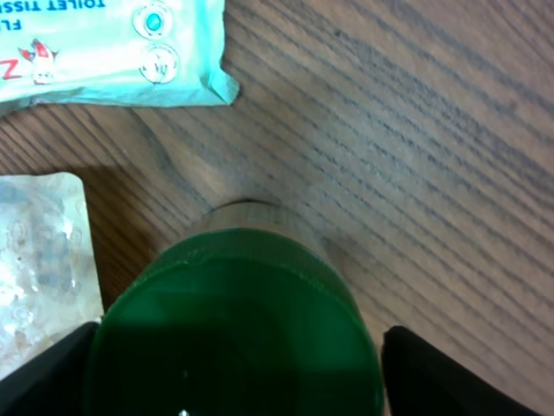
Straight-line range from the fingertips to the crinkly green-and-blue plastic packet at (25, 52): 12cm.
